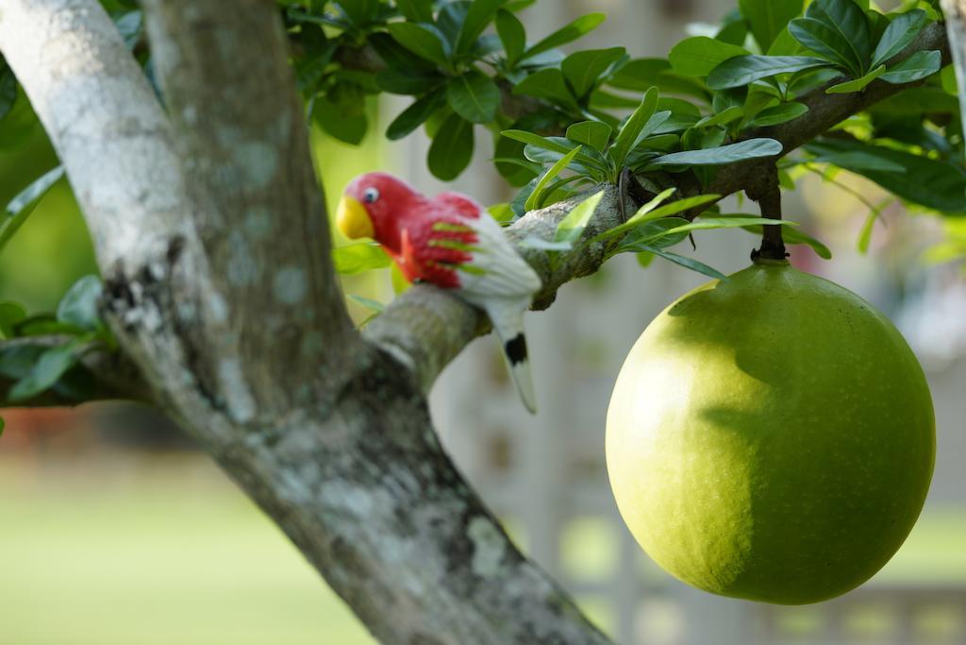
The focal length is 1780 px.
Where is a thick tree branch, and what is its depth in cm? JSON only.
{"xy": [438, 309], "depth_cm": 71.4}
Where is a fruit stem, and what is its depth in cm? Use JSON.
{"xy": [770, 212], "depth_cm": 90.1}
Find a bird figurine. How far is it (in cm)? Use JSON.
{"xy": [448, 255], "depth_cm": 72.4}
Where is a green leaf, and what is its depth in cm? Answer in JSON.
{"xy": [722, 154], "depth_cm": 81.0}
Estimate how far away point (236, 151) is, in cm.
61.6
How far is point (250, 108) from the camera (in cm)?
61.2
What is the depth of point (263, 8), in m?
0.610
